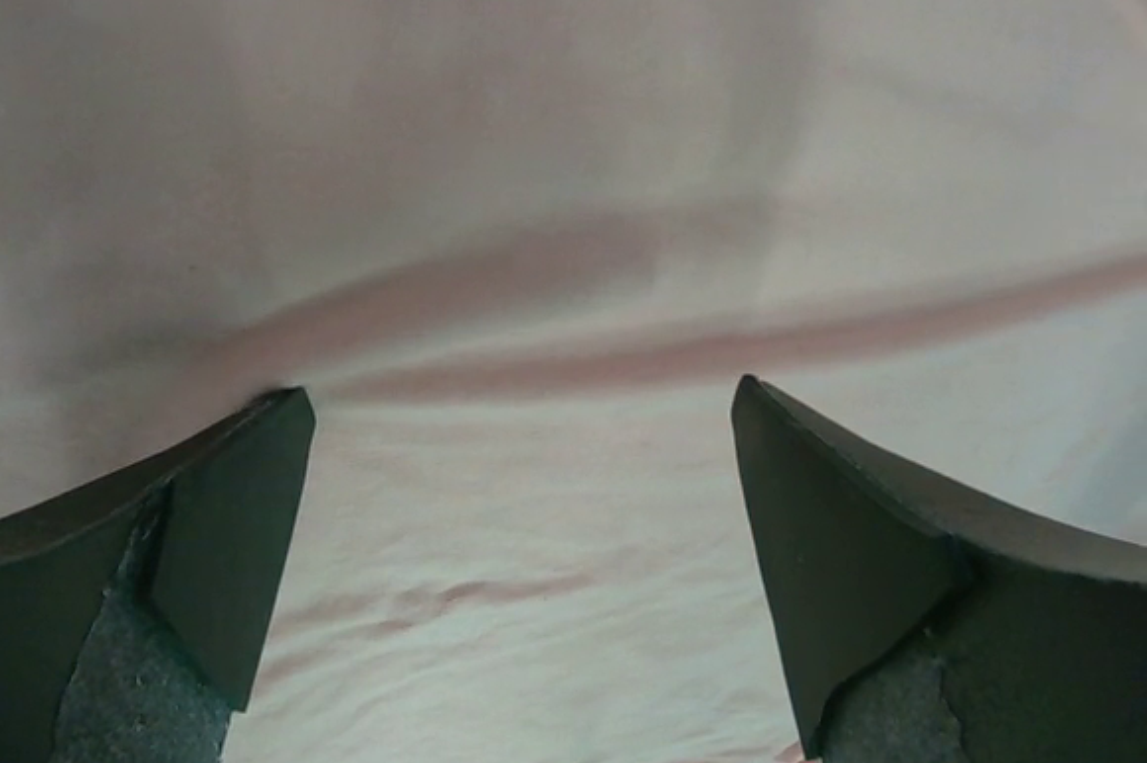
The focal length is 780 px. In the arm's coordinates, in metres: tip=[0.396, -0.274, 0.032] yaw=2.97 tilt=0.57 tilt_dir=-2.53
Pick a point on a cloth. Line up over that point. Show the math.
Cloth: pixel (499, 139)
Spot straight below the gripper: (481, 356)
Offset right in the picture ≈ 0.004 m
Offset up in the picture ≈ 0.046 m
Picture right, in the arm's axes = (cos(yaw), sin(yaw)) = (cos(2.97), sin(2.97)) = (-0.985, 0.171)
Picture up, in the arm's axes = (-sin(yaw), cos(yaw)) = (-0.171, -0.985)
Move = offset right × picture right + offset up × picture up = 0.004 × (-0.985, 0.171) + 0.046 × (-0.171, -0.985) = (-0.012, -0.045) m
Goal = tip + move = (0.396, -0.274) + (-0.012, -0.045) = (0.384, -0.319) m
Length of the move = √((-0.012)² + (-0.045)²) = 0.047 m
Lined up to begin with (within 0.02 m)? 0.047 ≥ 0.02, so no
